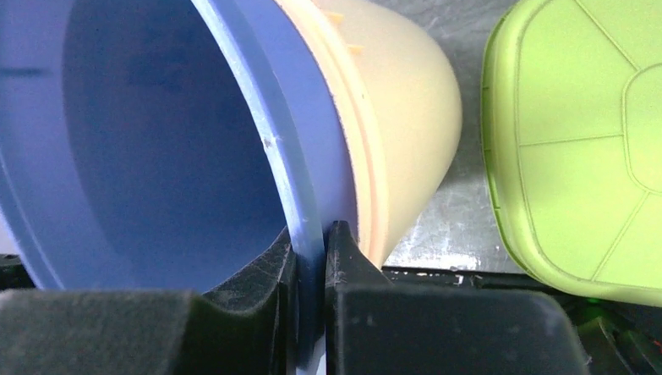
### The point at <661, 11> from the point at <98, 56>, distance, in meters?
0.347 meters

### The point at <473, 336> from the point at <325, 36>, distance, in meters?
0.121 meters

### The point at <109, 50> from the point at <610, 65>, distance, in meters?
0.320 meters

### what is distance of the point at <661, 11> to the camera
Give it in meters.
0.225 meters

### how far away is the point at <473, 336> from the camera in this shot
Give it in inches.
1.2 inches

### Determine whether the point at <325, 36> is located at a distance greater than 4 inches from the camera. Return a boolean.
true

